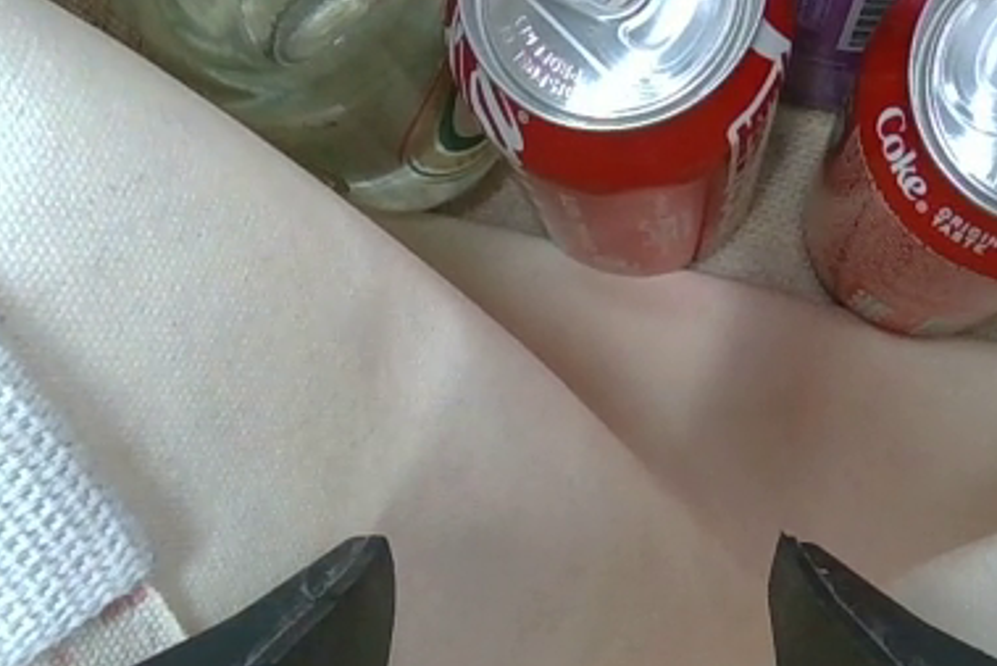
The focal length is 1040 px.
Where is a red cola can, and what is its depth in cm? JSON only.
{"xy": [622, 25], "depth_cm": 17.3}
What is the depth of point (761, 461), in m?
0.276
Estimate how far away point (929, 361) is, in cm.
27.7
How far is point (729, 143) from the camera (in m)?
0.186
